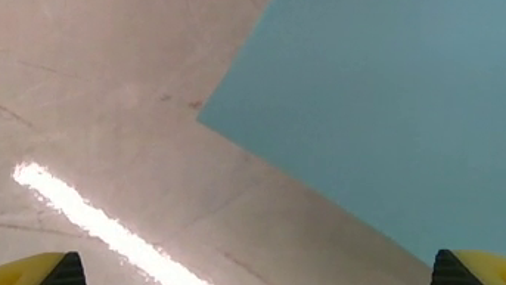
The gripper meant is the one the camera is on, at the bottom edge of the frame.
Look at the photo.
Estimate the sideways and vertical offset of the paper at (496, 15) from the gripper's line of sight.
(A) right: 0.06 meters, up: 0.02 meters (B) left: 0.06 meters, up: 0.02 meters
A
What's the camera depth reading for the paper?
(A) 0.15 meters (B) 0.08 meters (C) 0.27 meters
A
